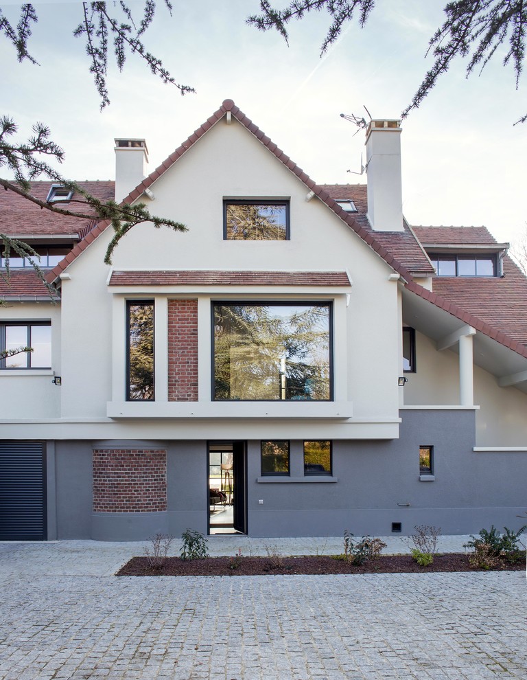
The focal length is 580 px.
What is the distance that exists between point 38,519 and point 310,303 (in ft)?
24.2

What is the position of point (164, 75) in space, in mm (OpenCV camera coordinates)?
(-786, -2092, 4582)

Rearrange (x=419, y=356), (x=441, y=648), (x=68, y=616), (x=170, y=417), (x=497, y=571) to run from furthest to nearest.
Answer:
(x=419, y=356)
(x=170, y=417)
(x=497, y=571)
(x=68, y=616)
(x=441, y=648)

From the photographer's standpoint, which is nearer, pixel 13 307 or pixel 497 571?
pixel 497 571

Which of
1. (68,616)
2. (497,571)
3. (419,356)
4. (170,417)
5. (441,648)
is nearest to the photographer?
(441,648)

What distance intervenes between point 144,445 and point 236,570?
378cm

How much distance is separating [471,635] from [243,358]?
699cm

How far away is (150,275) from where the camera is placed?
12.0m

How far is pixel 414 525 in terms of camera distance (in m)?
12.4

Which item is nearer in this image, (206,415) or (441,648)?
(441,648)

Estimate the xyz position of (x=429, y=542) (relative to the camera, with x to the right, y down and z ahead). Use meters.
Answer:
(3.14, 3.82, 10.90)

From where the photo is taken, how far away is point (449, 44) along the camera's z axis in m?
3.65

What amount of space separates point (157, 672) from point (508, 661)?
3438 millimetres

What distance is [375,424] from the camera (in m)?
12.3

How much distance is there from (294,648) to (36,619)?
3.22 metres

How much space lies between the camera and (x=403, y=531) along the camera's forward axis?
12367 mm

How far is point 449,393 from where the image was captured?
1472cm

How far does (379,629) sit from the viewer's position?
6.59m

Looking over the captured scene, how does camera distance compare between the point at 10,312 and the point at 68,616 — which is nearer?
the point at 68,616

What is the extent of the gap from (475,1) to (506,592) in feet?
24.5

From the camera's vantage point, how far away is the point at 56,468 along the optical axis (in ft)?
40.4

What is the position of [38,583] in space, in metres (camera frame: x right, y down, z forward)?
(-3.40, 3.68, 8.75)

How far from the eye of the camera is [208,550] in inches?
436
